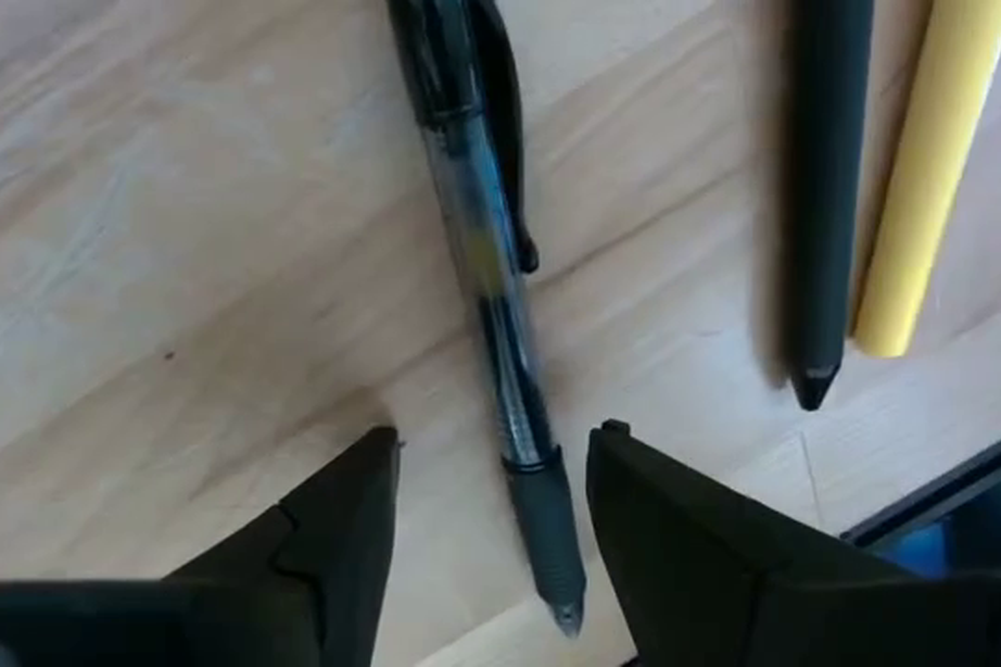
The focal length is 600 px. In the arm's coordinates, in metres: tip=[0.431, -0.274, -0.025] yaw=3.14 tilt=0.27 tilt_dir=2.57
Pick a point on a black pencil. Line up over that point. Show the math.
Black pencil: at (825, 186)
Where the gripper would land: (480, 440)
Gap right in the image: about 0.059 m
Gap up in the image: about 0.044 m
Image right, in the arm's axes = (cos(yaw), sin(yaw)) = (cos(3.14), sin(3.14)) = (-1.000, 0.002)
Image up, in the arm's axes = (-sin(yaw), cos(yaw)) = (-0.002, -1.000)
Move = gap right * image right + gap up * image up = 0.059 * (-1.000, 0.002) + 0.044 * (-0.002, -1.000) = (-0.059, -0.044) m
New position = tip + move = (0.431, -0.274) + (-0.059, -0.044) = (0.372, -0.318) m
Distance to move = sqrt((-0.059)^2 + (-0.044)^2) = 0.074 m
Lined up before moving (within 0.02 m)? 0.074 >= 0.02, so no
